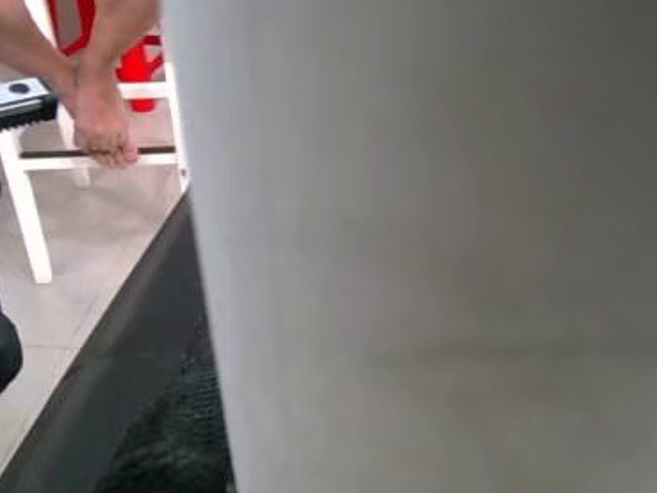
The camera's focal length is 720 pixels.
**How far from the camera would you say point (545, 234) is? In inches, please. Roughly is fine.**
2

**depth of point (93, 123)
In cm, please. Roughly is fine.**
115

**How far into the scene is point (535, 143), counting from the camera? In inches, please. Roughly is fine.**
2

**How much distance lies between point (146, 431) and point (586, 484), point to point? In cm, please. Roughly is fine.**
4

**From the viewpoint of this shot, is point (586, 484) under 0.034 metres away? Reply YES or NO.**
NO

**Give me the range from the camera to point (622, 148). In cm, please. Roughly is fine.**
5

